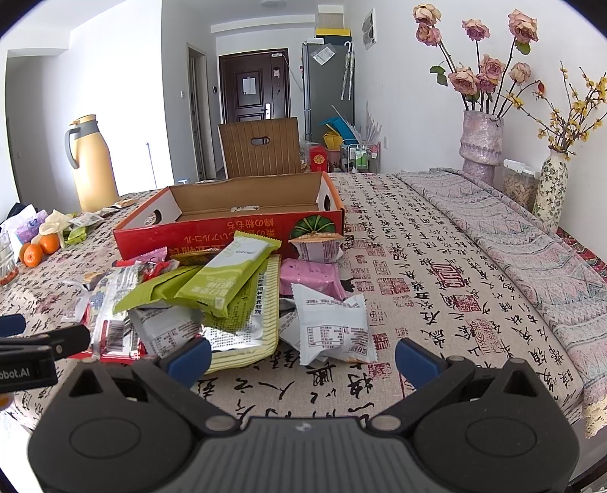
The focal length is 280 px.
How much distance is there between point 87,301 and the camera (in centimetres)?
26.9

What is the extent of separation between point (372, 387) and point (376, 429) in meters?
0.167

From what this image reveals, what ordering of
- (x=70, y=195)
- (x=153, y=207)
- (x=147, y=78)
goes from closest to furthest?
1. (x=153, y=207)
2. (x=147, y=78)
3. (x=70, y=195)

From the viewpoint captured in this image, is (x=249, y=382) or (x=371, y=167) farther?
(x=371, y=167)

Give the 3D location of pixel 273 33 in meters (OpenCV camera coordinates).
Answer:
(-0.514, -3.944, 3.363)

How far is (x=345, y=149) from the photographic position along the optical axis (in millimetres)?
2149

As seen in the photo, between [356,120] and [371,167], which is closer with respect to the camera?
[371,167]

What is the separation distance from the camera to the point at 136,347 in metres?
0.229

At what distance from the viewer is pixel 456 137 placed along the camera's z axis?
94.2 centimetres

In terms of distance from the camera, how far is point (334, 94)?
105.18 inches

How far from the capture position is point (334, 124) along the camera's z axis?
8.463ft

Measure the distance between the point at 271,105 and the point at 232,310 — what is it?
491.4 centimetres

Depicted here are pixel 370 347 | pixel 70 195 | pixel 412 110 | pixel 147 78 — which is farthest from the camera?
pixel 70 195

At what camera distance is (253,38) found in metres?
3.387

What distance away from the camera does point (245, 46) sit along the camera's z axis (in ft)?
11.387

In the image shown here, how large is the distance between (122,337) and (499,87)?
3.155ft

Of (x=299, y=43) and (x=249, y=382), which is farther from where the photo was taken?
(x=299, y=43)

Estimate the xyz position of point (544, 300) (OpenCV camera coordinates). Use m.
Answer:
(0.301, 0.033, 0.259)

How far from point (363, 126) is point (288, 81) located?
247.7cm

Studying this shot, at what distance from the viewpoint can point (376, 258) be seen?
377 millimetres

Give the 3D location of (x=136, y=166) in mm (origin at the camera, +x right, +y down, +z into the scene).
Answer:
(-1827, -1174, 2520)

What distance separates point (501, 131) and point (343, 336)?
0.762 meters

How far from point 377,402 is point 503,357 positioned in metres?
0.139
